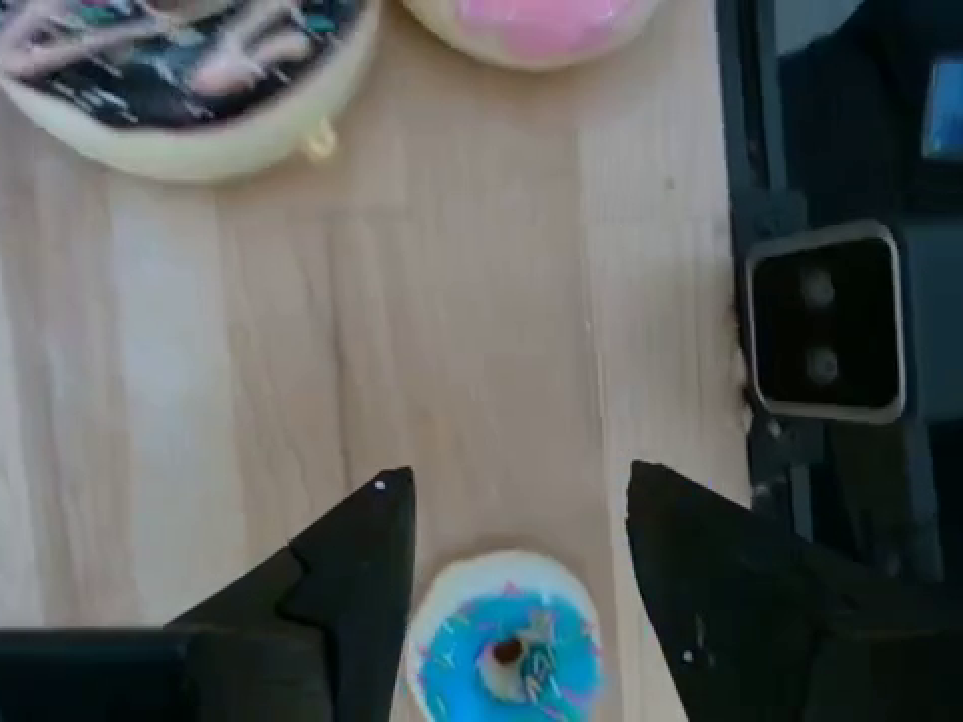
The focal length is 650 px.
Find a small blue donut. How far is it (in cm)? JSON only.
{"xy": [508, 648], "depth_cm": 15.5}
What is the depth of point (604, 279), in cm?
17.5
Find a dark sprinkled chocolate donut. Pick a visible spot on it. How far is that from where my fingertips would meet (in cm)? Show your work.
Where the fingertips would meet: pixel (517, 480), depth: about 11.0 cm
Dark sprinkled chocolate donut: pixel (171, 73), depth: about 12.4 cm
Forward = object depth - fingertip depth = 12.4 - 11.0 = 1.4 cm
Right of the fingertips: about -6.5 cm
Down from the fingertips: about -7.5 cm
Straight-line distance = sqrt(forward^2 + right^2 + down^2) = sqrt(1.4^2 + (-6.5)^2 + (-7.5)^2) = 10.0 cm
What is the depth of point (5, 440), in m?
0.14
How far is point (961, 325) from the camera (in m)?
0.14
